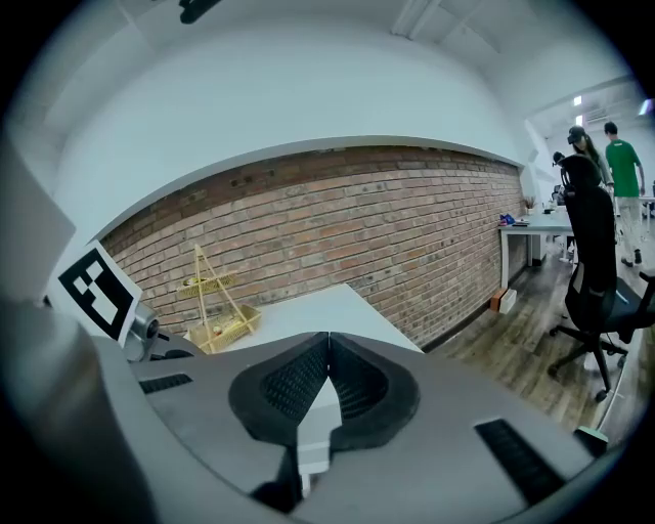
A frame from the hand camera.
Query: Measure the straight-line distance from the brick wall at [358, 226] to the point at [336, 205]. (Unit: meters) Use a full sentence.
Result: distance from the brick wall at [358, 226] to the point at [336, 205] is roughly 0.159 m
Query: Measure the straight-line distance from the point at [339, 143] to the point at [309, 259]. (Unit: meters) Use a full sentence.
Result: distance from the point at [339, 143] to the point at [309, 259] is roughly 0.587 m
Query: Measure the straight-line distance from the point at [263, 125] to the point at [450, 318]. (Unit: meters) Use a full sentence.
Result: distance from the point at [263, 125] to the point at [450, 318] is roughly 1.700 m
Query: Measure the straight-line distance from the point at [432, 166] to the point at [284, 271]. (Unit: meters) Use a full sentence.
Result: distance from the point at [432, 166] to the point at [284, 271] is roughly 1.146 m
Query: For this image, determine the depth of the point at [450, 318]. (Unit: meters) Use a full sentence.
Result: From the viewpoint of this photo, the point at [450, 318] is 0.981 m away.
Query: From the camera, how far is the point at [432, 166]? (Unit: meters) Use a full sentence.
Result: The camera's distance to the point at [432, 166] comes out to 0.839 m.
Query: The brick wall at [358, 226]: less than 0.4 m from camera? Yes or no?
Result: no
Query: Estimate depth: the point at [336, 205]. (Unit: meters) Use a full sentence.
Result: The camera is separated from the point at [336, 205] by 0.753 m.
